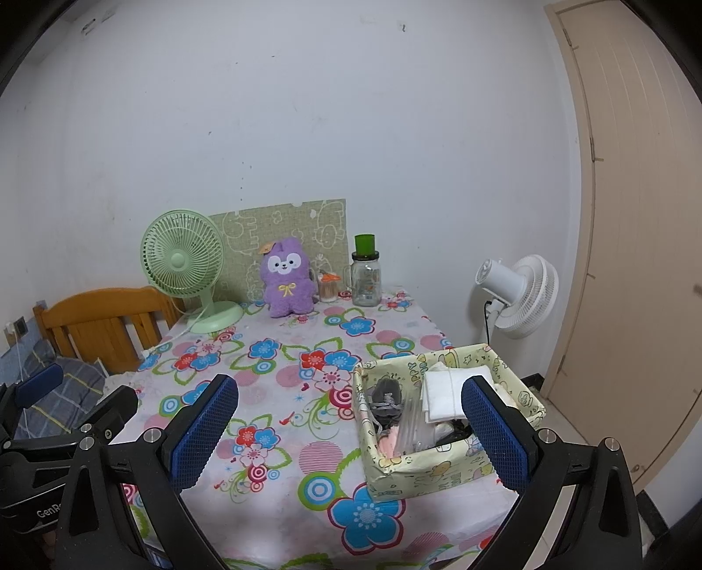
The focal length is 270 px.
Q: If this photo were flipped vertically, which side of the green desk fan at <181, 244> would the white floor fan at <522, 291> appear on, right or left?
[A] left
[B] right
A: B
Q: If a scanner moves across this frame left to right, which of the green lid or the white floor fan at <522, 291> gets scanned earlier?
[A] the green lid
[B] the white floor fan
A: A
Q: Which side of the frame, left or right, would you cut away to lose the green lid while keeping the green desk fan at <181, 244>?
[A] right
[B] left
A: A
